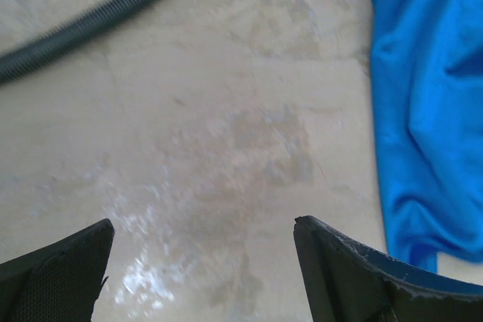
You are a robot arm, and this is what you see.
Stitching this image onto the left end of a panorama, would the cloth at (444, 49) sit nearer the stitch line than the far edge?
yes
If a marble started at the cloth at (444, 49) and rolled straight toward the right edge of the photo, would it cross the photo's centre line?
no
